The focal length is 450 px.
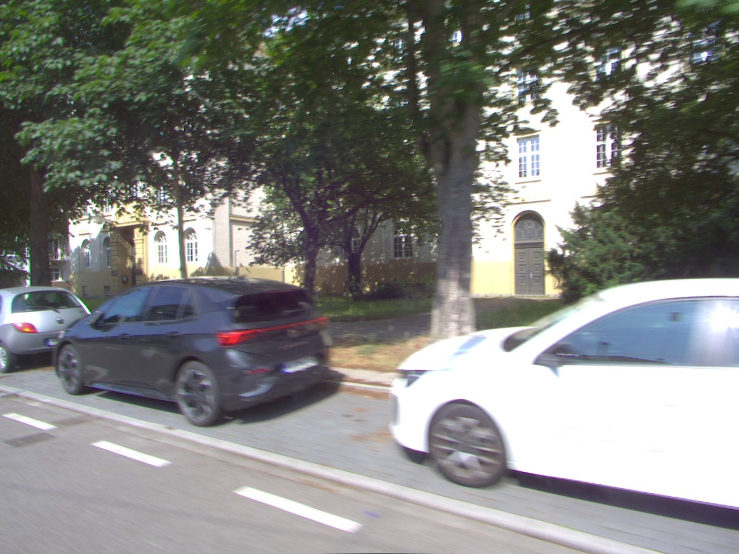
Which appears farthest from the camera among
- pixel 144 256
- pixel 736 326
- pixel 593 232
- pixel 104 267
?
pixel 104 267

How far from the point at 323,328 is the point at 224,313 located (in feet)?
4.11

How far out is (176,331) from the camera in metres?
4.97

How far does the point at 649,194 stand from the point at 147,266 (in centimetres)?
3121

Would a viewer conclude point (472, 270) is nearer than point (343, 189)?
Yes

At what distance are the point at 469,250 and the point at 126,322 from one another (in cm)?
509

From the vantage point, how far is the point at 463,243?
24.4 ft

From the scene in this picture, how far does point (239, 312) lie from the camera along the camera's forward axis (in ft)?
15.7

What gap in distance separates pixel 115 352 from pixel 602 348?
17.6 ft

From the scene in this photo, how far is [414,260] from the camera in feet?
94.7

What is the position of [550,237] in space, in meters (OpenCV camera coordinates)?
(9.82, -2.04, 24.46)

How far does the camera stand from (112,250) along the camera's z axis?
3467cm

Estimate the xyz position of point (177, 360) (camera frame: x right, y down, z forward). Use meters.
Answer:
(-2.10, 0.88, 4.97)

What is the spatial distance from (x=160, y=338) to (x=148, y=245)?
1215 inches

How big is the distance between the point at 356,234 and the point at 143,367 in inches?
1048

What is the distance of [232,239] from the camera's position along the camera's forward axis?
30719mm

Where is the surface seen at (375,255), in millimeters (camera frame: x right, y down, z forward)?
(421, -1345, 30301)

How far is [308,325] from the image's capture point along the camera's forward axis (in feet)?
17.6

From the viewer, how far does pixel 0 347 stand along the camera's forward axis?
26.4 feet

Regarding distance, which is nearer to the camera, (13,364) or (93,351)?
(93,351)

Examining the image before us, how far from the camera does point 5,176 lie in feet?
54.2

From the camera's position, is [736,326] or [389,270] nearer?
[736,326]

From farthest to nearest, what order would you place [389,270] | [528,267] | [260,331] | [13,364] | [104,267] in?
1. [104,267]
2. [389,270]
3. [528,267]
4. [13,364]
5. [260,331]
